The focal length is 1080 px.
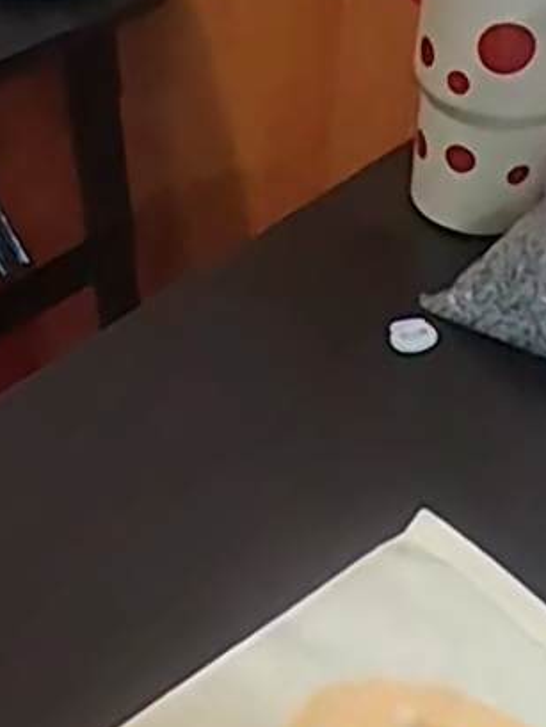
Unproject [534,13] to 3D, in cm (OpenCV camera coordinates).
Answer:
(11.8, -15.8, 48.6)

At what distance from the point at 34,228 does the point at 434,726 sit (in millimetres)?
1209

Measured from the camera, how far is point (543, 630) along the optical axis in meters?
0.424

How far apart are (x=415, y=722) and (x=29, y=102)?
42.16 inches

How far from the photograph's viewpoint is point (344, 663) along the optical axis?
1.345 feet

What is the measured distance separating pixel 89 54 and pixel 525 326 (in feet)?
1.402

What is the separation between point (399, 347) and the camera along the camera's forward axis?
52.9 centimetres

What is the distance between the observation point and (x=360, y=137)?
0.829 metres

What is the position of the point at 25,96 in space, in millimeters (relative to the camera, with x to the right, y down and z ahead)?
(-298, -322, 1284)

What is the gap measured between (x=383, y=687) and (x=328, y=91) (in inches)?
19.47

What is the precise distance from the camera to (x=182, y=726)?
1.280 ft

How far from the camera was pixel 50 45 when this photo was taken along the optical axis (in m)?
0.758

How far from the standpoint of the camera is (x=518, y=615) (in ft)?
1.408

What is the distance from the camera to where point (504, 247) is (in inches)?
20.91

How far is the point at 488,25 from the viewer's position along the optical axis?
1.626 feet

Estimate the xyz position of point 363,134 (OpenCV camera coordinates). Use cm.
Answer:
(7.0, -17.7, 82.7)

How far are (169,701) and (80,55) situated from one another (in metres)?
0.536
